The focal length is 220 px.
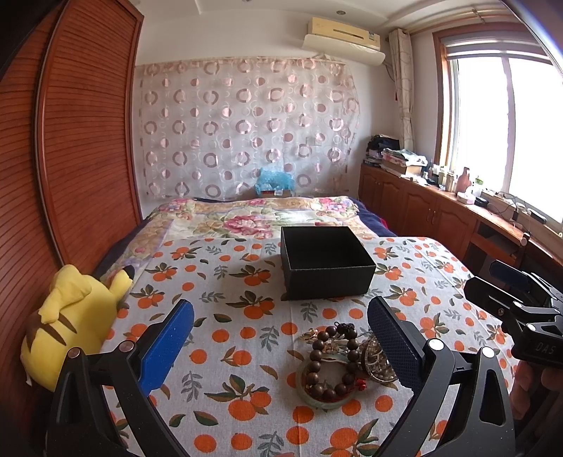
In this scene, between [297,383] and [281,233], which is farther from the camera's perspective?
[281,233]

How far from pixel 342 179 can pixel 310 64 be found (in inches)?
51.58

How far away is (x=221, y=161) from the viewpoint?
198.5 cm

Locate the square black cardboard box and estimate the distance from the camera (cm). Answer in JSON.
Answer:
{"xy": [326, 262], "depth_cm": 38.8}

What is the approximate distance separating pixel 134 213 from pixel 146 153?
3.529 ft

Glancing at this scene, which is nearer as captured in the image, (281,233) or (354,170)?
(281,233)

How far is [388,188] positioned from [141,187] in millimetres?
2496

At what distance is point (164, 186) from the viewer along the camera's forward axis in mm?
1970

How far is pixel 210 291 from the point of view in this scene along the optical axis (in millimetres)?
314

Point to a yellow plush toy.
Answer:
(70, 323)

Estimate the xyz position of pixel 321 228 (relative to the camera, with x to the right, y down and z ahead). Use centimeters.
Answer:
(7.3, -2.0, 39.1)

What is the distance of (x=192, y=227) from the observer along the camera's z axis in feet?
3.848

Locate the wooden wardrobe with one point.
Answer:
(70,141)

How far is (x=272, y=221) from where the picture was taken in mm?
1265

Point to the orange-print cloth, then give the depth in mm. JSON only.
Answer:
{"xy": [246, 338], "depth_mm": 247}

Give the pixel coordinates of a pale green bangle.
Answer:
[318, 399]

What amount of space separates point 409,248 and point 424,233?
4.150 feet

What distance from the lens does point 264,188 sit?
2052mm

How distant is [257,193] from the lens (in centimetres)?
202.9

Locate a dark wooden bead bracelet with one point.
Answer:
[331, 366]

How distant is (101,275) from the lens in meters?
0.634

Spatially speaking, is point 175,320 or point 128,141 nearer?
point 175,320

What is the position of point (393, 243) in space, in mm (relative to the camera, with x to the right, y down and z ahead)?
(263, 11, 460)
